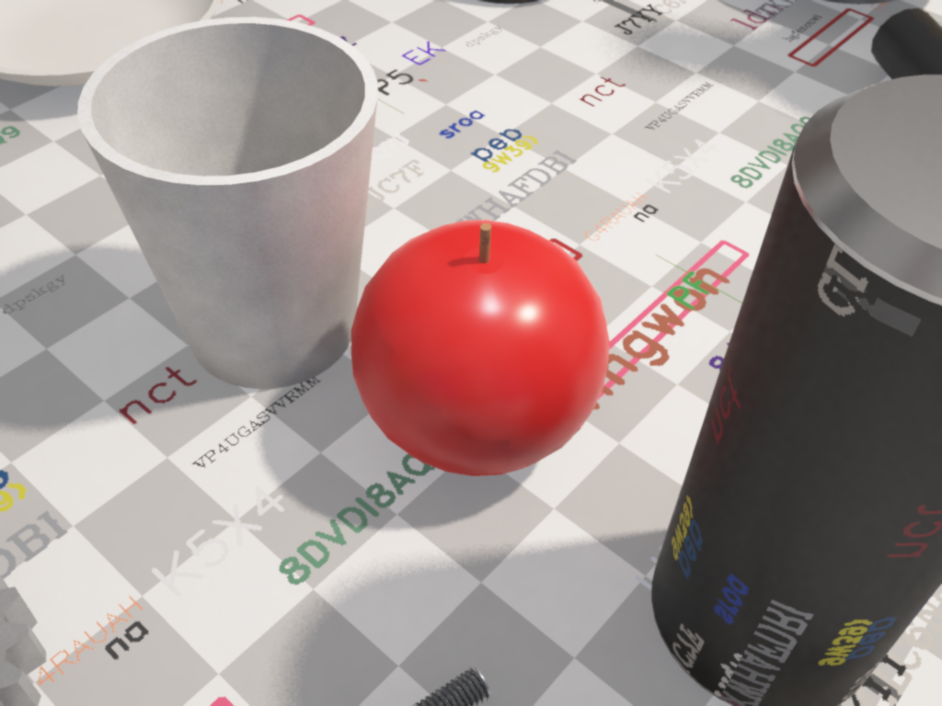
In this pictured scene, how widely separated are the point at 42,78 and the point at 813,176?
0.30 m

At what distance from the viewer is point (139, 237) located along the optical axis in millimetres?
240

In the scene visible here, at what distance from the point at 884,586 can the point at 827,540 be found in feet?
0.05

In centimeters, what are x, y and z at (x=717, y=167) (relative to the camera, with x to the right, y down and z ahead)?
(8.9, -6.7, 35.3)

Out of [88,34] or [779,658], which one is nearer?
[779,658]

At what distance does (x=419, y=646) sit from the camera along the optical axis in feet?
0.75

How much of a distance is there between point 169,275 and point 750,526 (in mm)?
152

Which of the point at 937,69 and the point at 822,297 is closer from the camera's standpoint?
the point at 822,297

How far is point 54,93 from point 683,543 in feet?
0.98

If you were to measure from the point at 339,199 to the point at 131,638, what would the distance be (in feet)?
0.37

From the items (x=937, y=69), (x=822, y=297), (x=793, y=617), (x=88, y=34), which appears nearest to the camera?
(x=822, y=297)

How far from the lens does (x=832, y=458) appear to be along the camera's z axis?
0.496ft

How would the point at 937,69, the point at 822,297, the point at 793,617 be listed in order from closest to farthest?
the point at 822,297
the point at 793,617
the point at 937,69

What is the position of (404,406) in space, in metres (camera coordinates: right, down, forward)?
(-0.015, 0.012, 0.227)

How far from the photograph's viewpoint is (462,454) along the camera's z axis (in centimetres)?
23.0

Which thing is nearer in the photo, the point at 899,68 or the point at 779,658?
the point at 779,658

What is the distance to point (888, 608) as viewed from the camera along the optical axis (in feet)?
0.58

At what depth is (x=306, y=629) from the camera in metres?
0.23

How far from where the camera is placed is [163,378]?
11.03 inches

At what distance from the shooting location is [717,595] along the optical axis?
0.639 feet

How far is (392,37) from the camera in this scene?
40.7 centimetres

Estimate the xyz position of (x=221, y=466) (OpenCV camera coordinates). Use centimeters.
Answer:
(-6.7, 3.0, 26.0)

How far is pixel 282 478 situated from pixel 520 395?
0.246 ft
